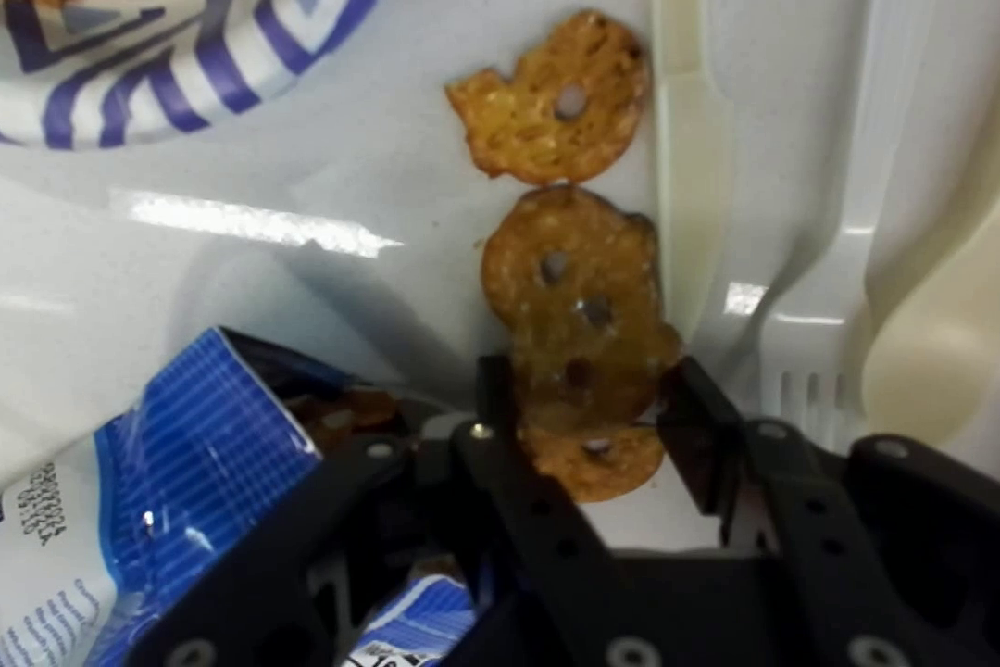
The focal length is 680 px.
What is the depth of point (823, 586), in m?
0.080
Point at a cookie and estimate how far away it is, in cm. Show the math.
Position in the image: (534, 142)
Edge pixels: (472, 157), (647, 60)
Span in pixels = √((647 - 472)² + (157 - 60)²) = 200 px
True span ≈ 4.2 cm
Depth = focal length × true span / span in pixels = 680 × 4.2 / 200 = 14.3 cm
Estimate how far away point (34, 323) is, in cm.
17.4
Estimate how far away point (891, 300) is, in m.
0.157
